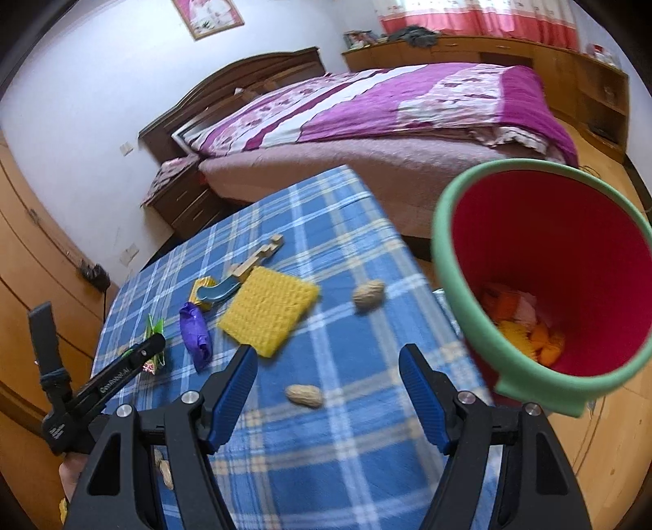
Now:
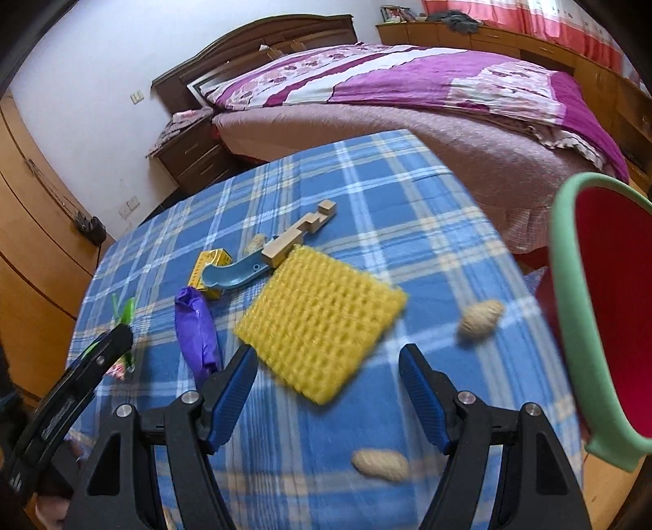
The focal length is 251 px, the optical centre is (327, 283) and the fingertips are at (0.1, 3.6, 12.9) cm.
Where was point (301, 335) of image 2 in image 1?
[254, 318]
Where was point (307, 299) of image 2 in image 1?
[259, 298]
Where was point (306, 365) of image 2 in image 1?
[256, 334]
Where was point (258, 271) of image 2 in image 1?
[233, 287]
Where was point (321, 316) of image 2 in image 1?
[266, 306]
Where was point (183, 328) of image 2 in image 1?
[186, 329]
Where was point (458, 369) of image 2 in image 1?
[355, 329]
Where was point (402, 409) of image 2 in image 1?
[318, 359]
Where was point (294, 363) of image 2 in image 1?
[250, 334]
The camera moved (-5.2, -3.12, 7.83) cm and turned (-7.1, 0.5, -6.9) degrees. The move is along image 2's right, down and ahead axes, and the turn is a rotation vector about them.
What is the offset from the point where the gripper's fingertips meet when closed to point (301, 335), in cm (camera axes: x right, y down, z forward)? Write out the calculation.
Same point in image 1: (254, 318)
Lens distortion: small
With the camera's turn undone = (254, 318) rotated by (7.1, -0.5, 6.9) degrees = (250, 278)
Parallax in y = 278 - 335 = -57 px
Pixels from centre = 278 - 283 = -5 px
Depth = (focal length · move down - pixels from centre · move ahead) / parallax = (251 · (-3.12) - (-5) · 7.83) / (-57) = (-783.12 - (-39.15)) / (-57) = -743.97 / (-57) = 13.1 cm
Right of the camera = (x - centre x) · depth / focal length = (301 - 327) · 13.1 / 251 = -1.4 cm
Down from the camera = (y - centre y) · depth / focal length = (335 - 283) · 13.1 / 251 = 2.7 cm
Offset = (right, down, depth) - fingertips = (-1.4, 2.7, 13.1) - (0.1, 3.6, 12.9) = (-1.5, -0.9, 0.2) cm
If I closed now, would that point be between the fingertips? yes
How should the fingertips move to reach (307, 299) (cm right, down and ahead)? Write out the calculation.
Same point in image 1: (259, 298)
Lens distortion: small
With the camera's turn undone = (259, 298) rotated by (7.1, -0.5, 6.9) degrees = (257, 258)
Parallax in x = 257 - 307 = -50 px
Pixels from centre = 257 - 327 = -70 px
Depth = (focal length · move right - pixels from centre · move ahead) / parallax = (251 · (-5.2) - (-70) · 7.83) / (-50) = (-1305.2 - (-548.1)) / (-50) = -757.1 / (-50) = 15.1 cm
Right of the camera = (x - centre x) · depth / focal length = (307 - 327) · 15.1 / 251 = -1.2 cm
Down from the camera = (y - centre y) · depth / focal length = (299 - 283) · 15.1 / 251 = 1.0 cm
Offset = (right, down, depth) - fingertips = (-1.2, 1.0, 15.1) - (0.1, 3.6, 12.9) = (-1.3, -2.6, 2.2) cm
If I closed now, would that point be between the fingertips? no
